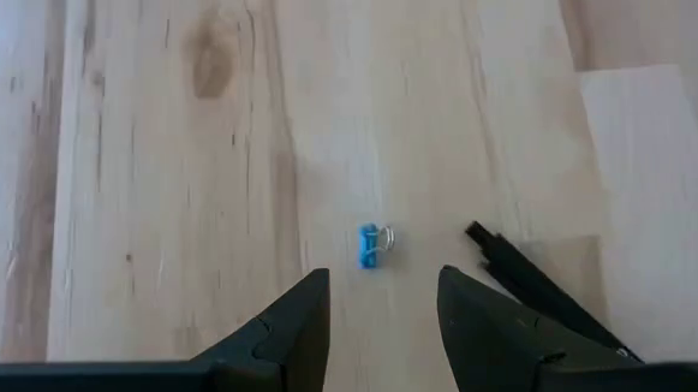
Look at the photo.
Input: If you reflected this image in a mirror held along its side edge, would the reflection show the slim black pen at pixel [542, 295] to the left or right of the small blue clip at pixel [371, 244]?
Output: Left.
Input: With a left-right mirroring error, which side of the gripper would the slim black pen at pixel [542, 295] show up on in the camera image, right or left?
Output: Left.
